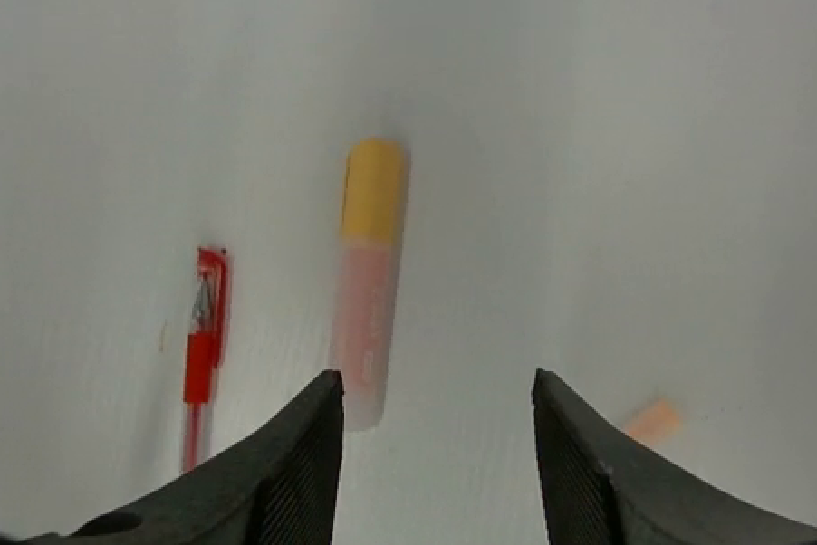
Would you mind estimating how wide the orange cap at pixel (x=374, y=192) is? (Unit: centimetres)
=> 2.3 cm
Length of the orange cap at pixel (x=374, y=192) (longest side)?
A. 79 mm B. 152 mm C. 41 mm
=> C.
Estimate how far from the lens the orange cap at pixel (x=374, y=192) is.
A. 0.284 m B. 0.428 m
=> A.
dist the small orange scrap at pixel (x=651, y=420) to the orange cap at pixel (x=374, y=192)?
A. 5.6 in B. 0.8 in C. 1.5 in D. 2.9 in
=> A.
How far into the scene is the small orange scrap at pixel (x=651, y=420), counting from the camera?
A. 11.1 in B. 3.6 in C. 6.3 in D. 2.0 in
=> A.
